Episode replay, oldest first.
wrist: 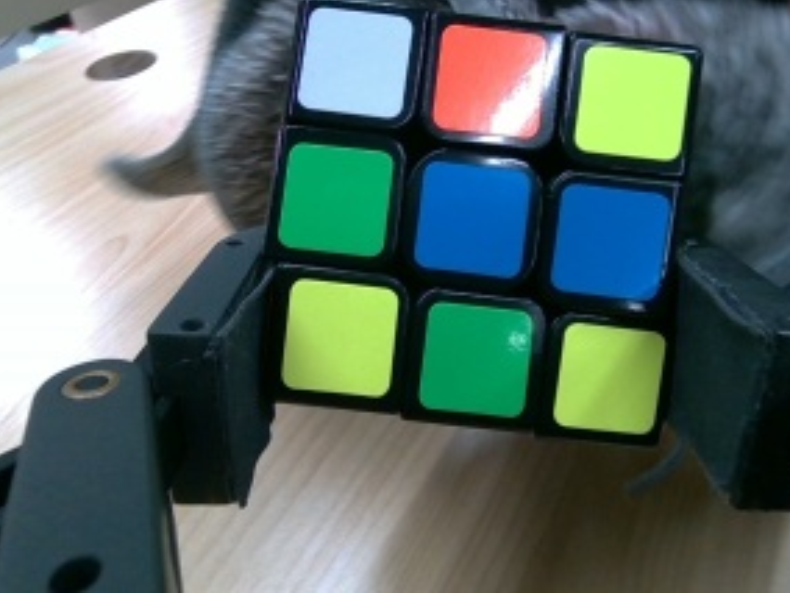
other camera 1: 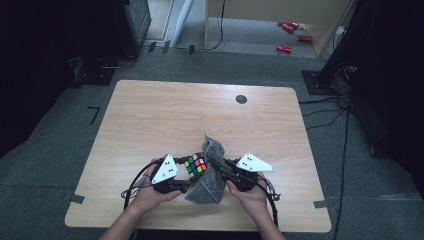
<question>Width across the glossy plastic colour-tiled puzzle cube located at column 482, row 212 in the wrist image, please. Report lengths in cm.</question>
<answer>The glossy plastic colour-tiled puzzle cube located at column 482, row 212 in the wrist image: about 5.7 cm.</answer>
